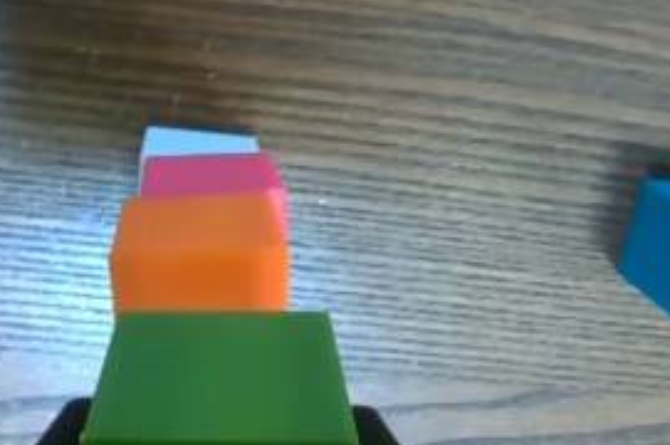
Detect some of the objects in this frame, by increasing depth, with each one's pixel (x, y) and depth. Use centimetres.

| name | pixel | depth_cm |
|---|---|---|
| orange cube | [191, 253] | 12.1 |
| pink cube | [223, 174] | 14.8 |
| light blue cube | [156, 139] | 18.7 |

